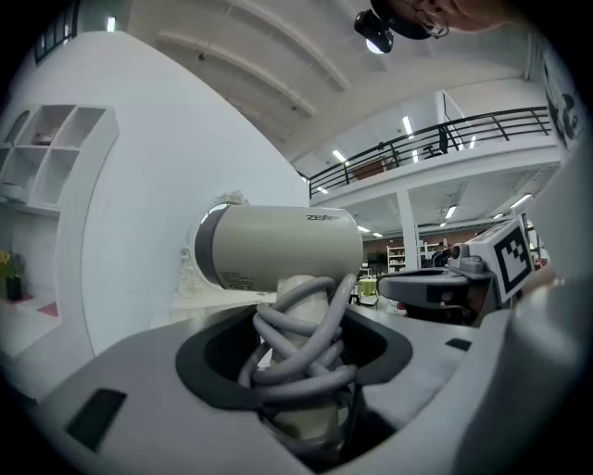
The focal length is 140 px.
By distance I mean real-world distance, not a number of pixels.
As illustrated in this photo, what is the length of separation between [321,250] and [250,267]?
0.05 m

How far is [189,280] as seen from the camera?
72.4 cm

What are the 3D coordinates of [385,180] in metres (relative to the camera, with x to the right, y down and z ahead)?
(1.946, -1.240, 2.615)

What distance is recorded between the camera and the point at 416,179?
6.977ft

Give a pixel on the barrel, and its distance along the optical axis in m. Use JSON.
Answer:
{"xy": [278, 247], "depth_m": 0.097}

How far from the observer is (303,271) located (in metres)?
0.10

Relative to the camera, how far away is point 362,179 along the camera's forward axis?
10.124 ft

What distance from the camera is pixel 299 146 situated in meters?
4.66

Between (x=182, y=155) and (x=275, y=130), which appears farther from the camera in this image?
(x=275, y=130)

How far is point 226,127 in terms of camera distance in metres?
1.02

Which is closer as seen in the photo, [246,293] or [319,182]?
[246,293]

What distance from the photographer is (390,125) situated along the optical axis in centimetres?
360.3

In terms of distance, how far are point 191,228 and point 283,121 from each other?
5.45 m

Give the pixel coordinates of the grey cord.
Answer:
(305, 347)

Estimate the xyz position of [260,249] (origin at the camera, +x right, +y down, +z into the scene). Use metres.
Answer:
(-0.025, 0.008, 0.096)

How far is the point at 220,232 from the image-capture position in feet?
0.32

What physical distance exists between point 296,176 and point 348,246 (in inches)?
67.30

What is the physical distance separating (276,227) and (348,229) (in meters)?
0.05

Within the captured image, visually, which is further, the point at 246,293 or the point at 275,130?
the point at 275,130
